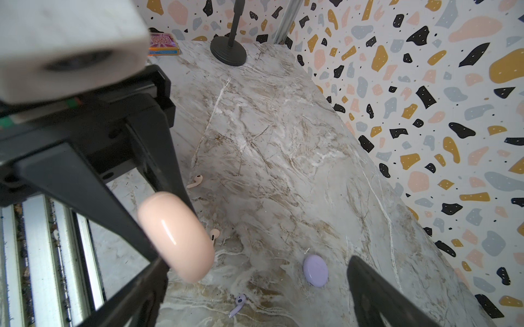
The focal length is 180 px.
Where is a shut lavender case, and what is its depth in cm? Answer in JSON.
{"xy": [315, 270], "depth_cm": 34.0}
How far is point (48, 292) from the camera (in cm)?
22.2
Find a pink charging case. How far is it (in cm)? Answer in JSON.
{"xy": [176, 235], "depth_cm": 8.7}
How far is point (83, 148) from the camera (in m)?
0.09
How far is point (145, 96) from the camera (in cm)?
10.8
